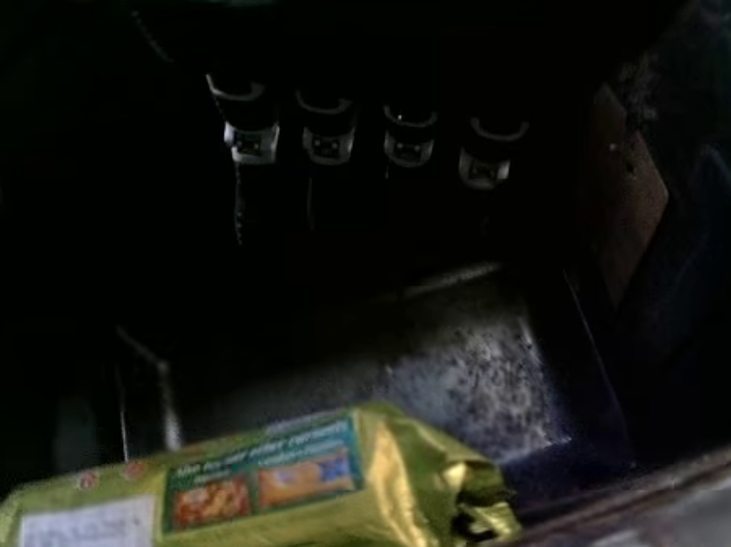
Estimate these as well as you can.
[request] The packet near (x=257, y=518) is how far from the camera?
[reply] 12.2 cm
[request] How far does the surface at (x=713, y=107) lie from the point of view of this shot?
[reply] 12.3 cm
[request] what depth is the surface at (x=408, y=333) at
[reply] 36.5 cm
[request] Looking at this photo, what's the depth of the surface at (x=367, y=518)?
[reply] 11.8 cm
[request] Estimate the distance between the camera and the surface at (x=304, y=499).
[reply] 12.2 cm
[request] Distance of the packet near (x=257, y=518) relative to the surface at (x=408, y=333)?
[reply] 24.9 cm
[request] distance from camera to the surface at (x=242, y=533)?
[reply] 12.1 cm
